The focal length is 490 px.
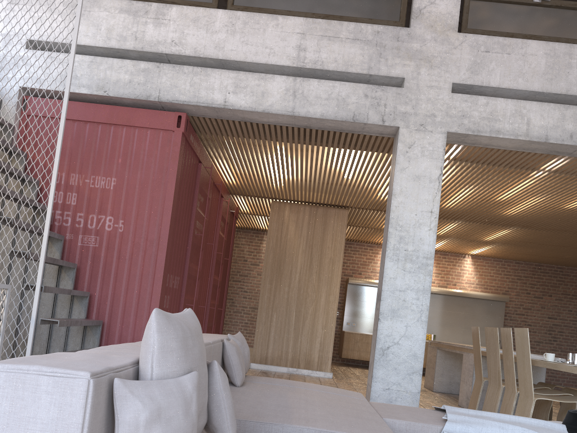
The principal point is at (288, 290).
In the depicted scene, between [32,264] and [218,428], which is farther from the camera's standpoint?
[32,264]

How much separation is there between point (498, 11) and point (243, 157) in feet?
12.0

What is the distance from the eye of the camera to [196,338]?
187 centimetres

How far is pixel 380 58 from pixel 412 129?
0.88m

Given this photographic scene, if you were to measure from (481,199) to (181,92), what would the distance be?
4.99 m

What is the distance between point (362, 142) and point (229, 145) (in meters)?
1.80

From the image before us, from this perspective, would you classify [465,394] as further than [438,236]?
No

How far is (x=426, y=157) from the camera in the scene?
5.44m

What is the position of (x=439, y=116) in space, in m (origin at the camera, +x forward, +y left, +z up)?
(5.46, -1.67, 1.92)

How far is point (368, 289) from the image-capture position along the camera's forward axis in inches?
505

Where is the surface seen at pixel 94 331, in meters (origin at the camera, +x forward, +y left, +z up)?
(5.43, 2.13, -0.45)

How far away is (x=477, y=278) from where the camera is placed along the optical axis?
43.3 feet

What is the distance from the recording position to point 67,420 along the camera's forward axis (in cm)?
134

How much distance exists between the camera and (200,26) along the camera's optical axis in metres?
5.60

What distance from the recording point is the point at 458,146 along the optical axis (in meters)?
5.85

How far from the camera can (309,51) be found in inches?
218

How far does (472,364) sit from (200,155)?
4.80 m

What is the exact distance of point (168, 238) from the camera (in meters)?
5.59

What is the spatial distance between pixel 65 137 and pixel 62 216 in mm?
923

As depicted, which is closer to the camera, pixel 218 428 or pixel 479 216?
pixel 218 428

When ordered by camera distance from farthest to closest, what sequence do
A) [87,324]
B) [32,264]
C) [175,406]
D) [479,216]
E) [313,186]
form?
1. [479,216]
2. [313,186]
3. [32,264]
4. [87,324]
5. [175,406]

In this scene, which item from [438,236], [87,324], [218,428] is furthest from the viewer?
[438,236]

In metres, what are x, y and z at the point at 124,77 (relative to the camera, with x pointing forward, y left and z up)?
(5.58, 1.86, 2.41)
